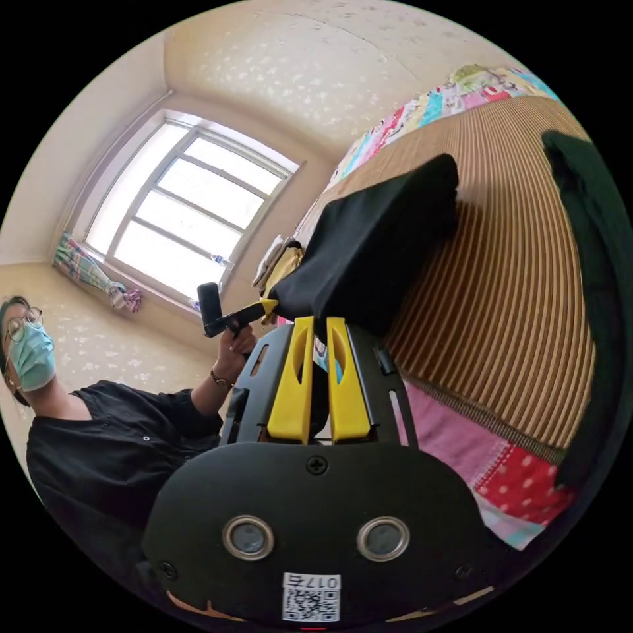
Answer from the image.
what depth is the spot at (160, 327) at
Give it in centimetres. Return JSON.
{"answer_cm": 135.8}
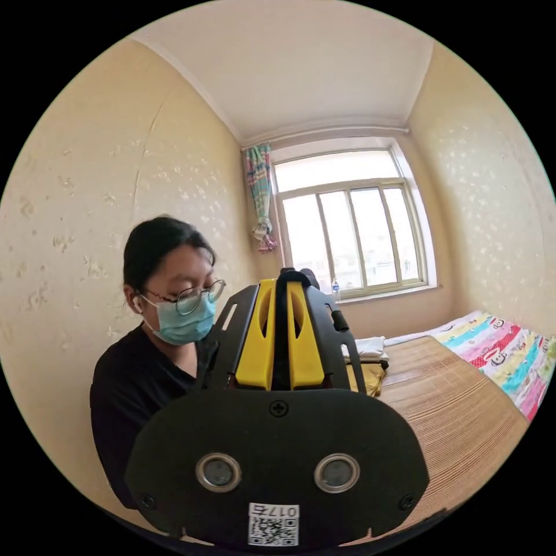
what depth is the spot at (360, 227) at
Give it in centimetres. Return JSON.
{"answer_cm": 175.3}
